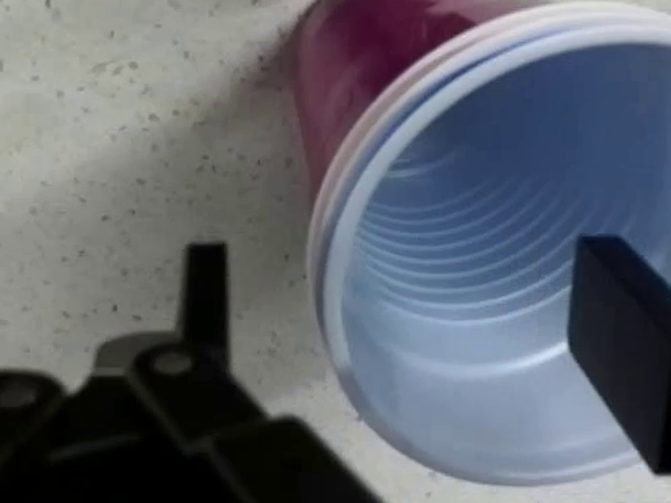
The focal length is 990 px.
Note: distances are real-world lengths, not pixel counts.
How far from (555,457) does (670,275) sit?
0.046 m

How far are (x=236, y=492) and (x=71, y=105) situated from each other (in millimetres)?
212

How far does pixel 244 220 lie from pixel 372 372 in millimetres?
129

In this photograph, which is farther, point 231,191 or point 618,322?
point 231,191

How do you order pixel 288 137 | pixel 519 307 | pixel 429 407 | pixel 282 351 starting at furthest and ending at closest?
pixel 282 351, pixel 288 137, pixel 519 307, pixel 429 407

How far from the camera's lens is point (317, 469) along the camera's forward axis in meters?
0.098

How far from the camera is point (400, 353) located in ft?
0.687

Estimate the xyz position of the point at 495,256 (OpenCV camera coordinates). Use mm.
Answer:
(37, 1, 240)

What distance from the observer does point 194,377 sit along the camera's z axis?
0.121 m

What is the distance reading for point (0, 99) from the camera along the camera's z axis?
0.278 meters

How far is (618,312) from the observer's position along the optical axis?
0.157 metres

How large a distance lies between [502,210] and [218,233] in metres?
0.102

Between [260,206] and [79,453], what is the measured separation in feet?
0.661

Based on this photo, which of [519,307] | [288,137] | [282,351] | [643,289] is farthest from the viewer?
[282,351]

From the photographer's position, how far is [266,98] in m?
0.295

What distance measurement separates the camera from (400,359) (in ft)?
0.682

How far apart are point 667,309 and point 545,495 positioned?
263 mm

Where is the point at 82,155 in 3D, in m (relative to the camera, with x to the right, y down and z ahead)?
(-0.076, -0.029, 0.291)

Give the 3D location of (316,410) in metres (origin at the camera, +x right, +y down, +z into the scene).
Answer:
(-0.007, 0.055, 0.353)

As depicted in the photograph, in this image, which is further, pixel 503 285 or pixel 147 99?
pixel 147 99

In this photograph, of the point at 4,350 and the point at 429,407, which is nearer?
the point at 429,407

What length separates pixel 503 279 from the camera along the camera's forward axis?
0.236 m

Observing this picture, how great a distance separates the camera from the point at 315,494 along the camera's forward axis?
0.095 m
